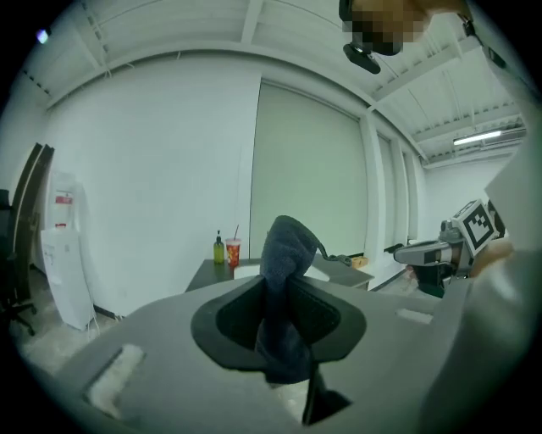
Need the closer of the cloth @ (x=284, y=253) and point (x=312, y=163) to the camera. cloth @ (x=284, y=253)
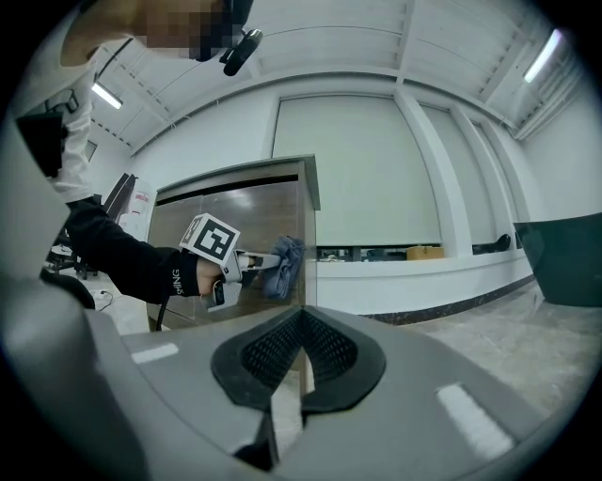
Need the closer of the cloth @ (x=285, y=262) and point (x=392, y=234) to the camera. cloth @ (x=285, y=262)
